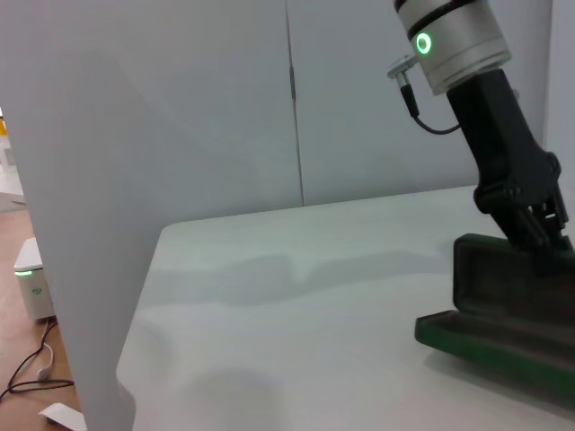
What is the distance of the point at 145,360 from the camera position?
458 mm

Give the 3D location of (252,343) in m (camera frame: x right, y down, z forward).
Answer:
(-0.036, 0.109, 0.469)

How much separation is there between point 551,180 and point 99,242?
0.611 m

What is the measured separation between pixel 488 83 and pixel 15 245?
2.972 meters

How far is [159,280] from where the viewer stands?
59.7 cm

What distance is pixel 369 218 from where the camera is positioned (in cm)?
73.5

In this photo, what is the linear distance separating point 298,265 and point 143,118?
307 millimetres

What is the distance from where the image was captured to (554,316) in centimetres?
39.7

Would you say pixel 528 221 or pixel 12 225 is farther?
pixel 12 225

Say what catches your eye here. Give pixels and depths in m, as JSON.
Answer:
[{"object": "case", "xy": [503, 333], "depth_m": 0.398}]

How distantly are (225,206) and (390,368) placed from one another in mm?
435

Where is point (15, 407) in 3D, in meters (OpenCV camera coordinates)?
(-0.843, 0.579, 1.665)

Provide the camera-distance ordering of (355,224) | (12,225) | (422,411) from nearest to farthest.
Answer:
(422,411)
(355,224)
(12,225)

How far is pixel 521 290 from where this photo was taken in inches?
16.24

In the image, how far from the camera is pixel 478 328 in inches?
16.05

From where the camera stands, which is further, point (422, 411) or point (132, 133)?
point (132, 133)

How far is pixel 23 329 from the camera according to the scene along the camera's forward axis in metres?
2.094

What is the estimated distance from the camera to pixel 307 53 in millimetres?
745
